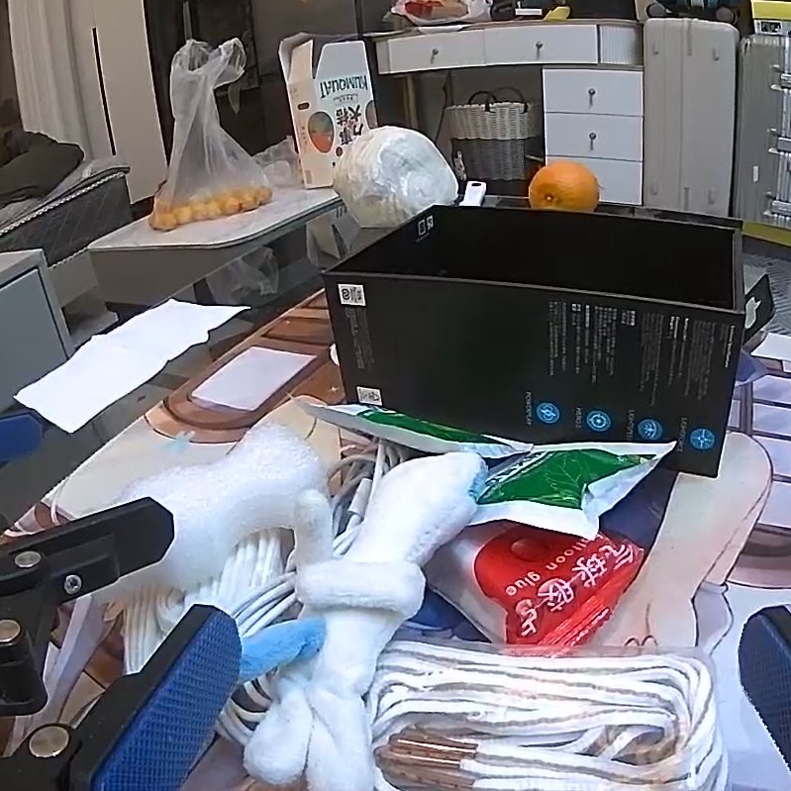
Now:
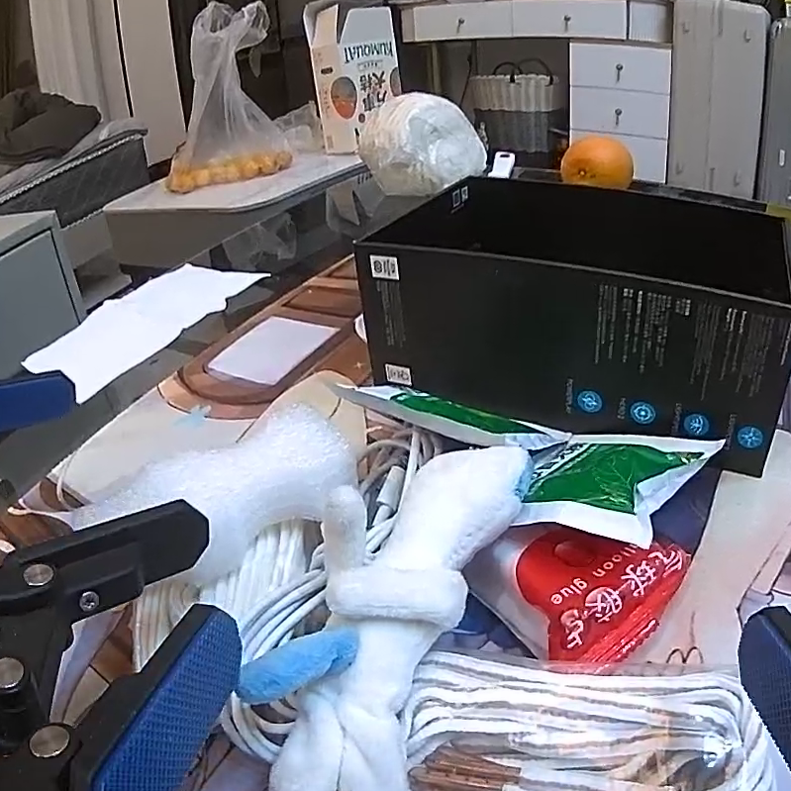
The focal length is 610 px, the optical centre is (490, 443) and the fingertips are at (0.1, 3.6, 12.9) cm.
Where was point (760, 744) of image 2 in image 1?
[708, 719]
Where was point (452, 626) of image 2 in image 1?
[412, 617]
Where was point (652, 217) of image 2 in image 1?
[605, 236]
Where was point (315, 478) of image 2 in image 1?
[288, 489]
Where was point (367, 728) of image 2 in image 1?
[334, 708]
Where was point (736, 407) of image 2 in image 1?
[686, 410]
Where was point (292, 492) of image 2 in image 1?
[268, 503]
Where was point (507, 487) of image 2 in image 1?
[461, 488]
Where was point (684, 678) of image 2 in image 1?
[633, 659]
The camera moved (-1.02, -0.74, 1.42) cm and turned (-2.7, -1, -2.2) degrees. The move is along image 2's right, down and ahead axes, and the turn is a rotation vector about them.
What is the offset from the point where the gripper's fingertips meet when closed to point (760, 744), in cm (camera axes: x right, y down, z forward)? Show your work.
Match in image 1: (708, 719)
Lens distortion: too large to triangulate
Estimated depth ~ 12.1 cm
Right of the camera ~ 6.4 cm
Down from the camera ~ 7.1 cm
Offset = (right, down, depth) - fingertips = (6.4, 7.1, 12.1) - (0.1, 3.6, 12.9) = (6.3, 3.5, -0.8) cm
Would closing now pinch that exact spot? no
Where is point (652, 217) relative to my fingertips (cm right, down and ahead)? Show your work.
Match in image 1: (605, 236)
Lens distortion: too large to triangulate
Estimated depth ~ 29.3 cm
Right of the camera ~ 8.4 cm
Down from the camera ~ -11.8 cm
Offset = (right, down, depth) - fingertips = (8.4, -11.8, 29.3) - (0.1, 3.6, 12.9) = (8.3, -15.4, 16.4) cm
Would closing now pinch that exact spot? no
